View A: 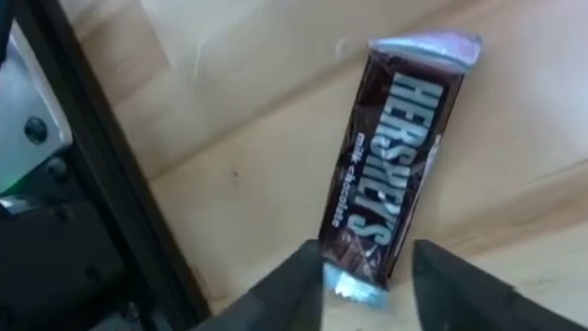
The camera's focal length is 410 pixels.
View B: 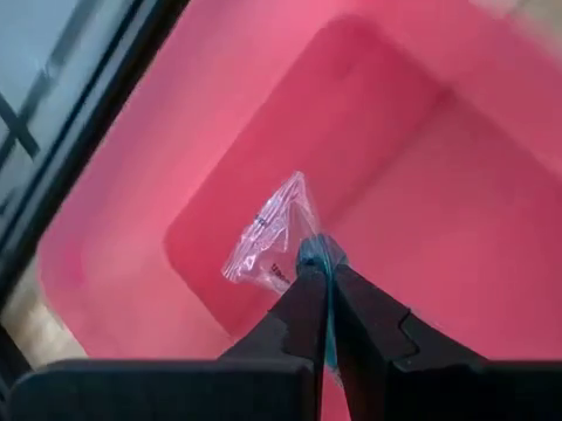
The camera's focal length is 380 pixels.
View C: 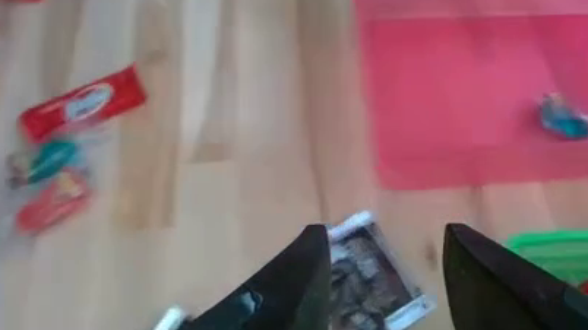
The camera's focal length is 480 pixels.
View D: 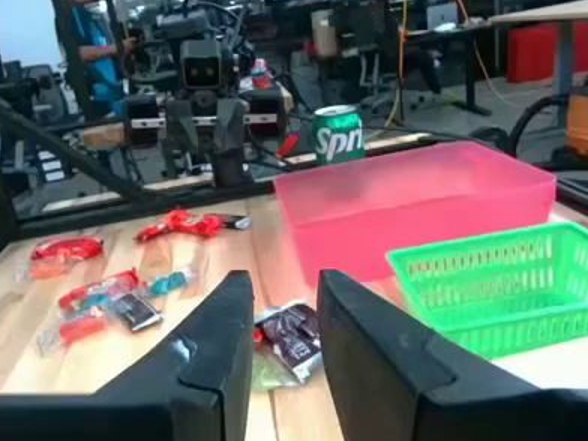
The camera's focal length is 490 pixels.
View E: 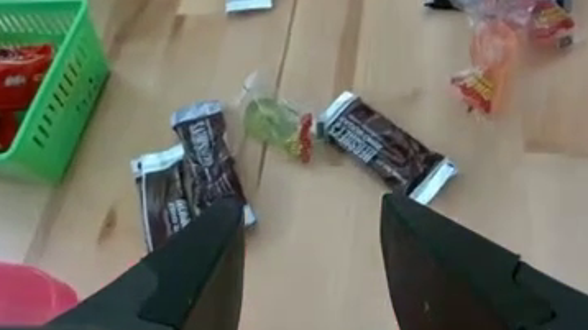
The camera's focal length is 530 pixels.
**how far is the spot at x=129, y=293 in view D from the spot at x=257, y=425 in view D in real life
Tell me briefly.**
Roughly 23.9cm.

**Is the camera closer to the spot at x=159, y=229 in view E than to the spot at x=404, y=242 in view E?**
no

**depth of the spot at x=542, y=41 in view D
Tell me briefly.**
It's about 460.3cm away.

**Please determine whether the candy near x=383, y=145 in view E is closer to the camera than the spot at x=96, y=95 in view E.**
yes

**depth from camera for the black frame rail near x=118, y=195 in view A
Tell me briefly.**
I'd estimate 15.1cm.

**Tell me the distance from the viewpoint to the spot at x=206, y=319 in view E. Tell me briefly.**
7.1cm or so.

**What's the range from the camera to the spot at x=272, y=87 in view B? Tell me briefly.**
The spot at x=272, y=87 in view B sits about 18.7cm away.

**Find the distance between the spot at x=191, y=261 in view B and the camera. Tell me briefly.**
Approximately 21.5cm.

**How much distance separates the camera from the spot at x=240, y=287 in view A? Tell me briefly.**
The depth is 15.5cm.

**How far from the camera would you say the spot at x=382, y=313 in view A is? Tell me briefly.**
Roughly 13.4cm from the viewpoint.

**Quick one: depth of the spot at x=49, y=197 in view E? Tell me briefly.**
Estimated at 31.5cm.

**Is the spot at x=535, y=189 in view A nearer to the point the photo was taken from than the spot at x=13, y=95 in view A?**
yes

